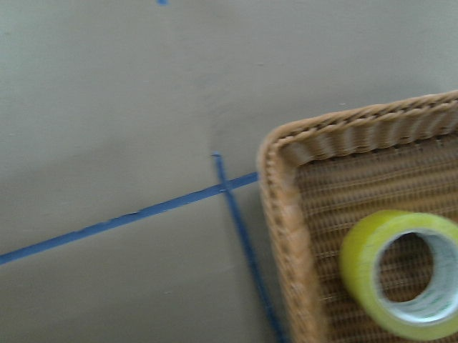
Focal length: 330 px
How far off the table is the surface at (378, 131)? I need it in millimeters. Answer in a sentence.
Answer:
Measured up from the table, the surface at (378, 131) is at 46mm.
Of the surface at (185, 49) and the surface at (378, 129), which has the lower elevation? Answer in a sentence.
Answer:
The one that's lower is the surface at (185, 49).
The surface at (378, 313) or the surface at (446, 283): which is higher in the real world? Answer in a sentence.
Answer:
Of the surface at (378, 313) and the surface at (446, 283), the surface at (378, 313) is higher.
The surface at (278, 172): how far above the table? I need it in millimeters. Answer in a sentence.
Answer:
Relative to the table, the height of the surface at (278, 172) is 59mm.
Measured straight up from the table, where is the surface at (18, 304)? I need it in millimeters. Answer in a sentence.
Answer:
The surface at (18, 304) is 0mm above the table.
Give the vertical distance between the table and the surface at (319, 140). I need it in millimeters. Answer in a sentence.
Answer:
Relative to the table, the height of the surface at (319, 140) is 51mm.
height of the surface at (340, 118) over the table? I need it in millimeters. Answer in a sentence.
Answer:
Relative to the table, the height of the surface at (340, 118) is 65mm.
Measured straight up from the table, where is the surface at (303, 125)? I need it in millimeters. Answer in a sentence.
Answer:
Relative to the table, the height of the surface at (303, 125) is 65mm.
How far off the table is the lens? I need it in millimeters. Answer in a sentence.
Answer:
The camera is 349mm above the table.
